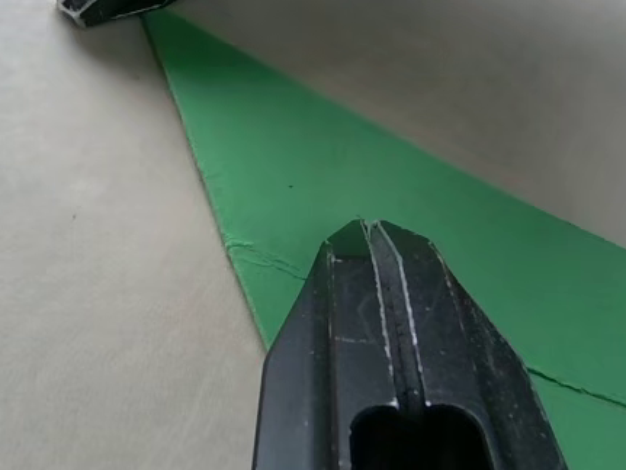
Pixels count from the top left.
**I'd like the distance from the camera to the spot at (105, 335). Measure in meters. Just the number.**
0.086

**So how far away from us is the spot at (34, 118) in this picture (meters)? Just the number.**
0.093

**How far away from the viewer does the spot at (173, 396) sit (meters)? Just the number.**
0.087

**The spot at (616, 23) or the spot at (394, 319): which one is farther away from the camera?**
spot at (616, 23)

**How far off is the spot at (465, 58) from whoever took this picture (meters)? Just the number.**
0.140

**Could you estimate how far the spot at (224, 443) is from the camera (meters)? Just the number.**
0.088

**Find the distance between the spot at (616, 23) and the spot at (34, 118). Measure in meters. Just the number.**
0.175

